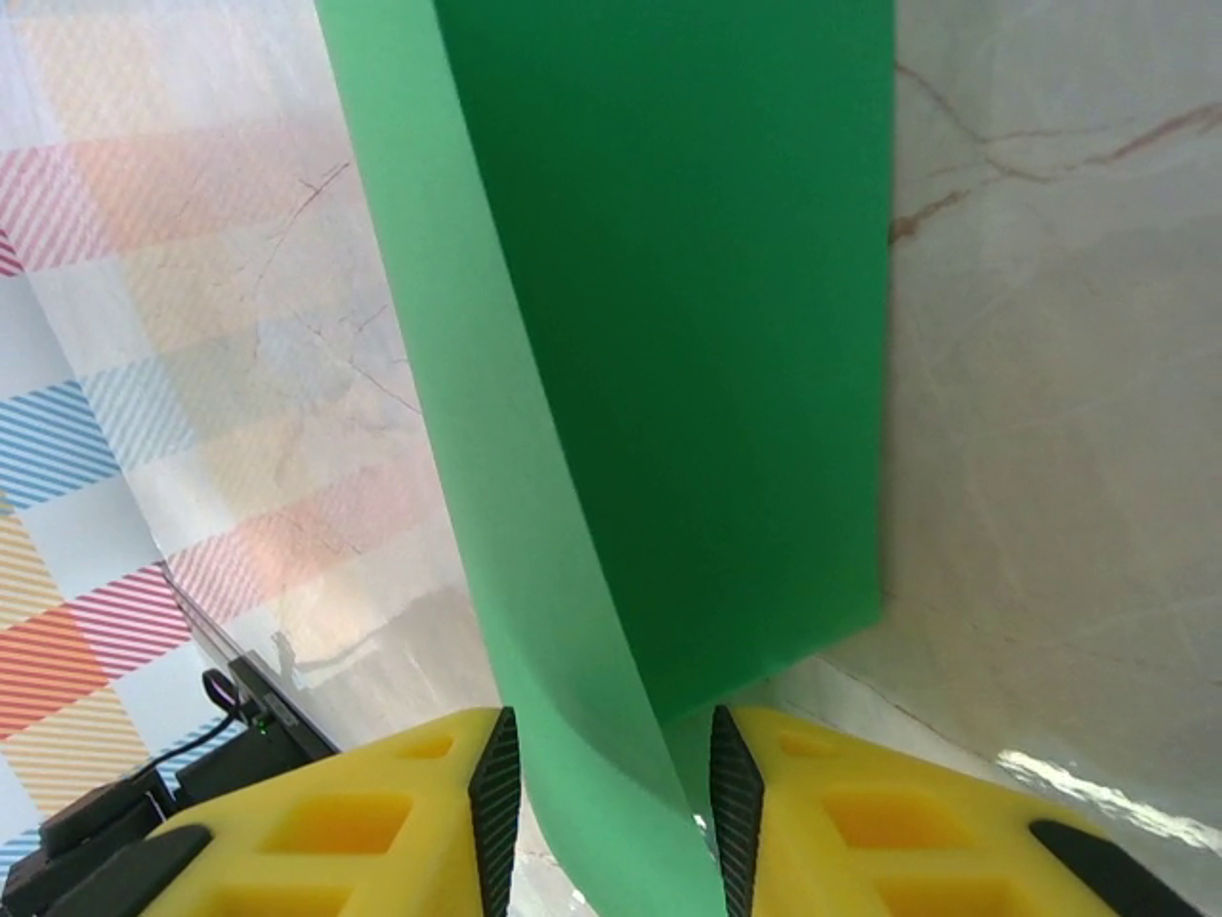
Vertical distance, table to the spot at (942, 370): 0.0 cm
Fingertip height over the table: 2.9 cm
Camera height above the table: 7.0 cm
